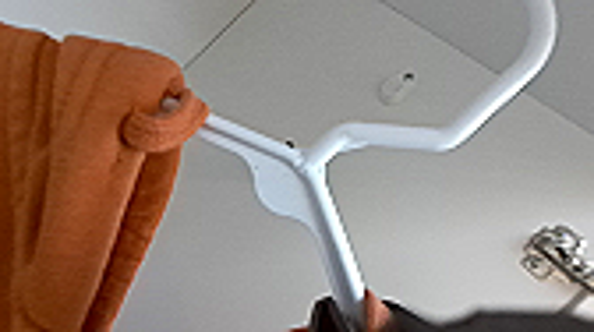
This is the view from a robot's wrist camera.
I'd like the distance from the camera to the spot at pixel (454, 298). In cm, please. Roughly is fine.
32 centimeters

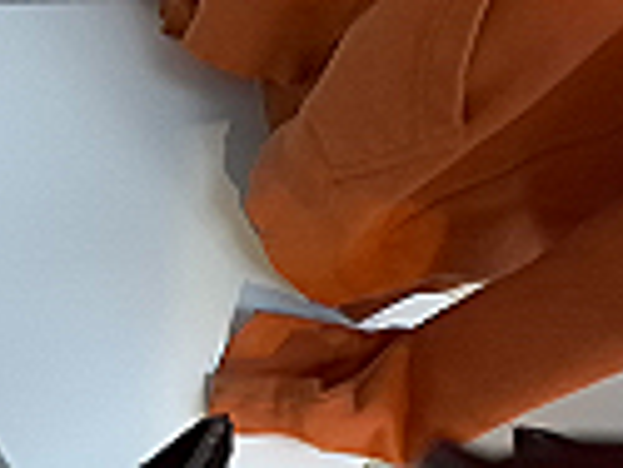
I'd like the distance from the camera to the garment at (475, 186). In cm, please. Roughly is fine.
29 centimeters

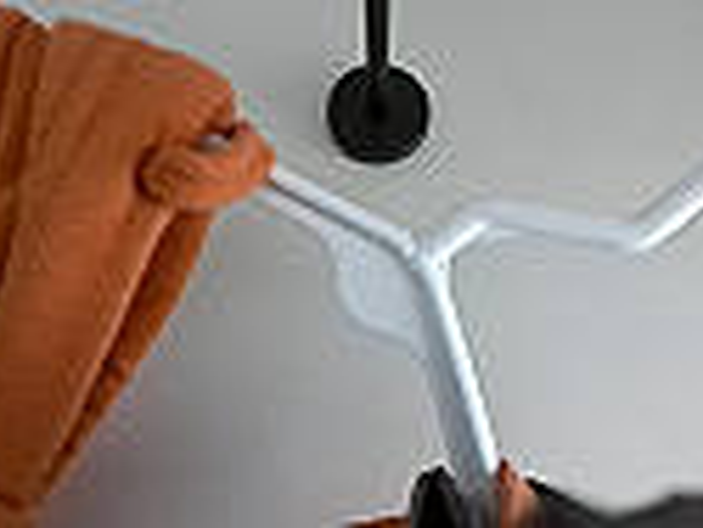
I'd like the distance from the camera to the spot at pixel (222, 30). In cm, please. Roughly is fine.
24 centimeters

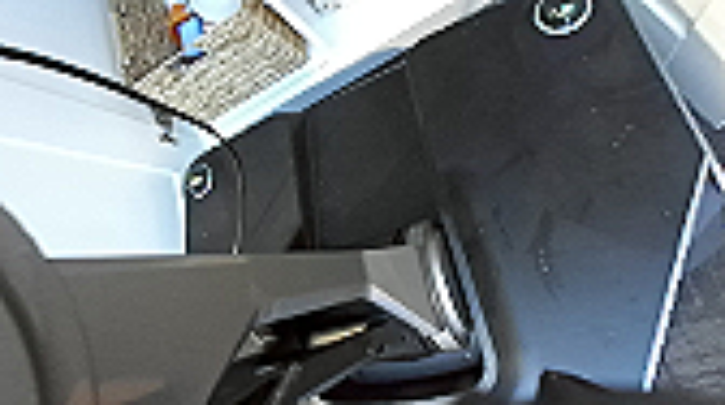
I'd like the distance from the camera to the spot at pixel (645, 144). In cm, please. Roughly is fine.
35 centimeters

